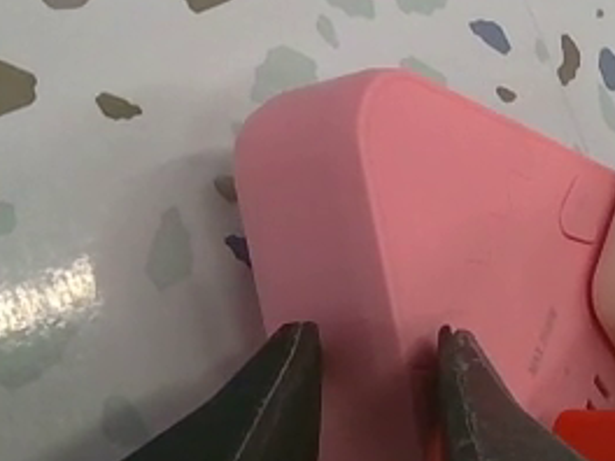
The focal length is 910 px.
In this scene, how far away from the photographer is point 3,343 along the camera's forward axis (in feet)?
0.51

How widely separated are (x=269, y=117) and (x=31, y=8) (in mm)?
53

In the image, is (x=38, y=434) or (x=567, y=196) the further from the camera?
(x=567, y=196)

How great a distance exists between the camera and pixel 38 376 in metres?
0.16

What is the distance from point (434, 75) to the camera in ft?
0.76

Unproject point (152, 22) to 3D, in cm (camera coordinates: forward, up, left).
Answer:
(18.6, 4.2, 3.1)

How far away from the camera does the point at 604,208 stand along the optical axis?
0.633 ft

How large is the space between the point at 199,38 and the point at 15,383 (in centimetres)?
7.9

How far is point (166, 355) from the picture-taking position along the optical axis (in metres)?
0.17

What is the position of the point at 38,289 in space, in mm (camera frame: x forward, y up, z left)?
(159, -10, 44)

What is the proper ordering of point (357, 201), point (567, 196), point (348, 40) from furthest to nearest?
point (348, 40) > point (567, 196) > point (357, 201)

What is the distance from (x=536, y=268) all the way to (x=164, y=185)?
0.07 meters

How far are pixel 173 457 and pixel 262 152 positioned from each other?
6.7 centimetres

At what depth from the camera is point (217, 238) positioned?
0.18 meters

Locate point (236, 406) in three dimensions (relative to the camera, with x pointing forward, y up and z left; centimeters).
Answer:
(10.8, -2.0, 0.8)

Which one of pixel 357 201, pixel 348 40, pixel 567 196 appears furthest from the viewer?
pixel 348 40

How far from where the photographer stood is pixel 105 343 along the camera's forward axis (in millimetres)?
164

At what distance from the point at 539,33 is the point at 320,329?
15.7cm

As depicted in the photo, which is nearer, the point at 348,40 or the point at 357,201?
the point at 357,201

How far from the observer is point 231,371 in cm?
17.6

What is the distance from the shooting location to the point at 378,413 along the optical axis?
0.14 metres
